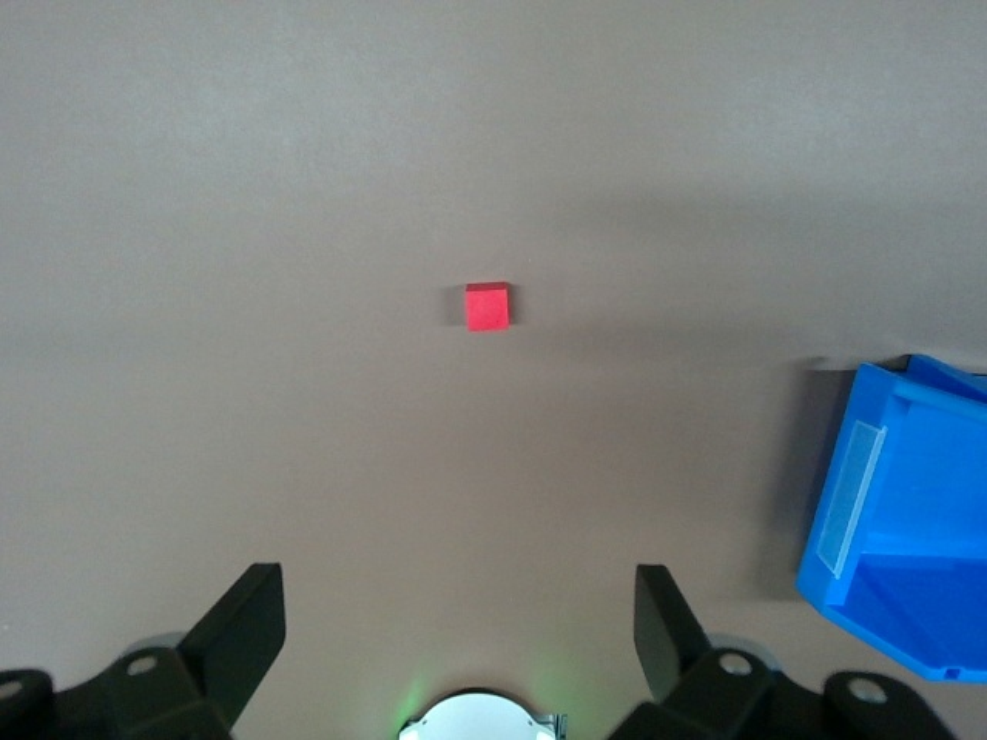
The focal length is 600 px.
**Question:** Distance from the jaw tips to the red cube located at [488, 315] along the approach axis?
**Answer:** 351 mm

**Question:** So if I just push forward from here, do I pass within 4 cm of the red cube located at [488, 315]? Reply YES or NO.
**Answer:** NO

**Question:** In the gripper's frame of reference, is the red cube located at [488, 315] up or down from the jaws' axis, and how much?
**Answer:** 84 mm up

